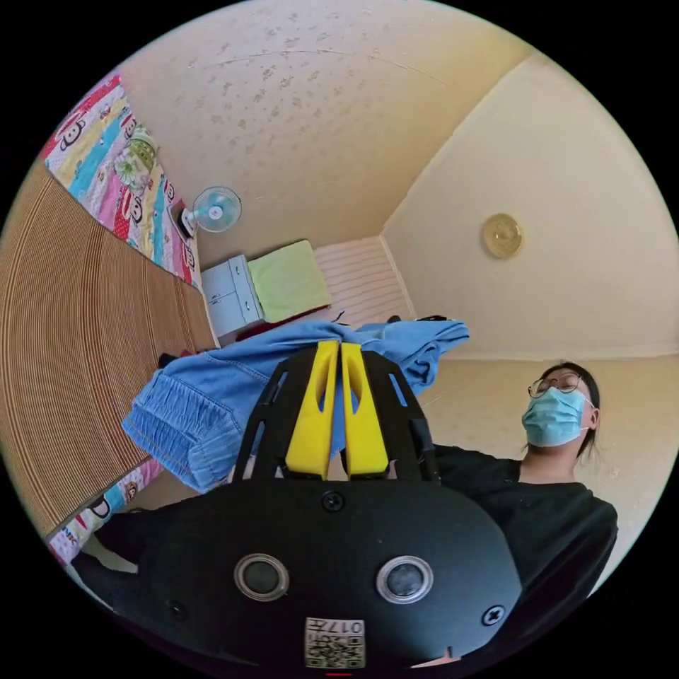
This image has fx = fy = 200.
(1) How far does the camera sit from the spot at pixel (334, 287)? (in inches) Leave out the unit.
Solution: 116.6
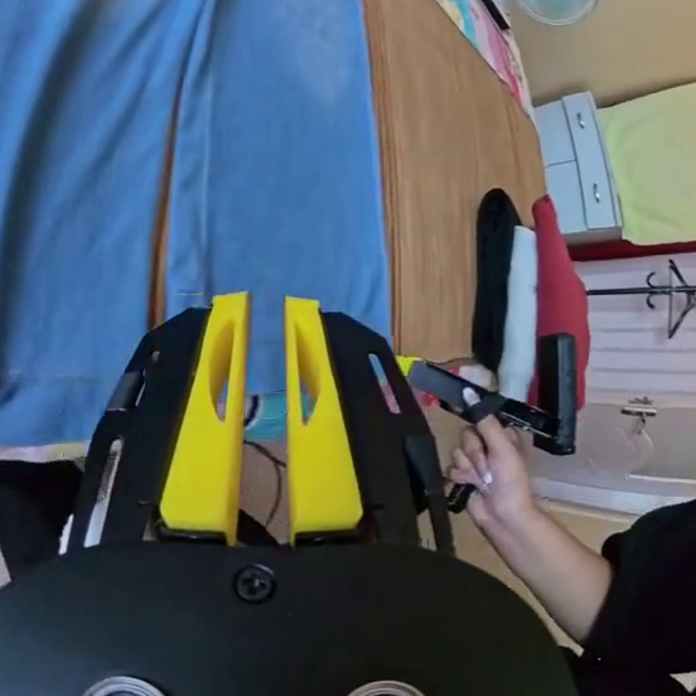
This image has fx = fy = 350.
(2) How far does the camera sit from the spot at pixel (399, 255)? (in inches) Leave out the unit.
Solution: 16.3
